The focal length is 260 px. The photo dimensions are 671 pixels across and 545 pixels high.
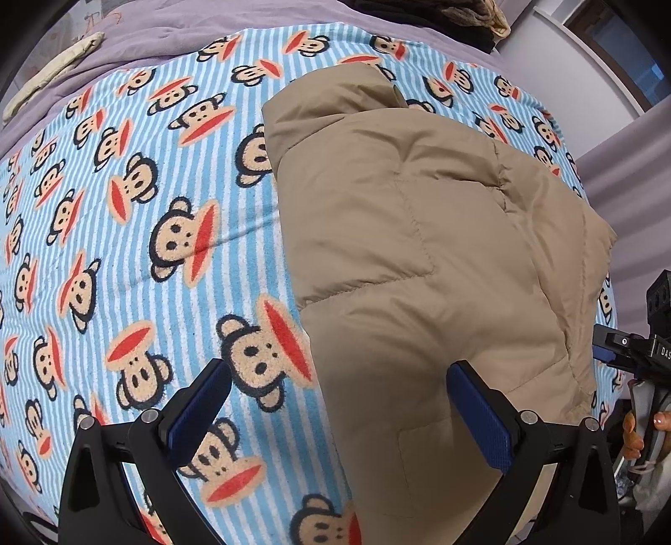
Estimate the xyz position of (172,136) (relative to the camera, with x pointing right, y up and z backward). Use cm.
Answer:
(-19.0, 17.3, -21.5)

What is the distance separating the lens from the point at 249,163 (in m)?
0.22

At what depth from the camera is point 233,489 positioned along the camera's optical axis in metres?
0.17

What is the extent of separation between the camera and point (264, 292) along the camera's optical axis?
20.7 centimetres

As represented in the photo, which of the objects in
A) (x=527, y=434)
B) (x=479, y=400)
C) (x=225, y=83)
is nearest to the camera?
(x=527, y=434)

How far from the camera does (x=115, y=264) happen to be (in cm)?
18.1

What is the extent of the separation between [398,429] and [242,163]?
0.828 feet

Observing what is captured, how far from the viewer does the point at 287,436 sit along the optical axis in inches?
7.36

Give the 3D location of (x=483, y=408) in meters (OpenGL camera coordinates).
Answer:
(0.052, -0.043, -0.075)

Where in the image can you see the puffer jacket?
(424, 260)

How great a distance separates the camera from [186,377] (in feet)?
0.59

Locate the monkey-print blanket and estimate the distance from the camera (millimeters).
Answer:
(139,234), 192 millimeters

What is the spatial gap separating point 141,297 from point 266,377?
134mm

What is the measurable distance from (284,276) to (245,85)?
26.2 centimetres

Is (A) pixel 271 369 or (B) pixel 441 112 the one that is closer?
(A) pixel 271 369

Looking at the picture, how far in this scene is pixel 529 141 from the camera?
1.082 feet

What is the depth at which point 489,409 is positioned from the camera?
0.07 meters

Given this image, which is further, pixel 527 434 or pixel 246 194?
pixel 246 194

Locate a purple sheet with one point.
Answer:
(176, 37)

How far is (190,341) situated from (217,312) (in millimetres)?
35
